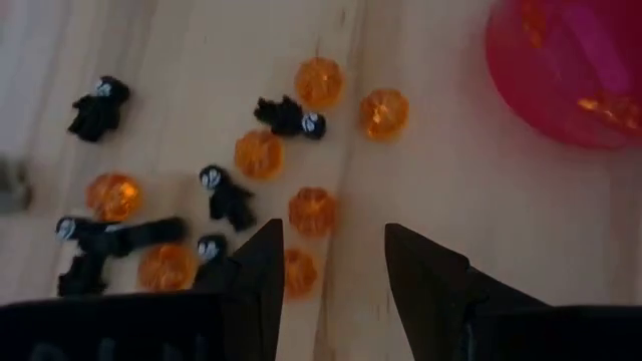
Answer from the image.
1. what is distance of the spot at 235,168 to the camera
around 16.3 cm
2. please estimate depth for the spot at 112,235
around 14.5 cm
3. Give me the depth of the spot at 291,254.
around 15.3 cm
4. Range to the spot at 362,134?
around 16.1 cm
